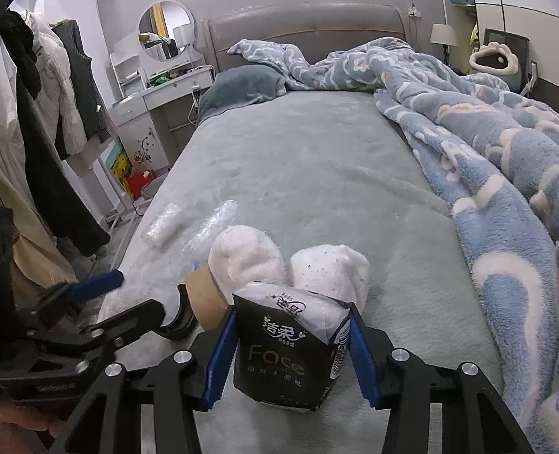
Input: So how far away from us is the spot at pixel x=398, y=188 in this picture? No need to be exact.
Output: 10 in
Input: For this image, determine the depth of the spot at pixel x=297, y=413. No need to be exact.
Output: 5 in
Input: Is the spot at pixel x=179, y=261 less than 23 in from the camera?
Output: yes
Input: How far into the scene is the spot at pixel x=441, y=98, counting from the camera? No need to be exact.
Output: 12 in
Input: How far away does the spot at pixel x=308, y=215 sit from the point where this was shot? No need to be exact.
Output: 10 in
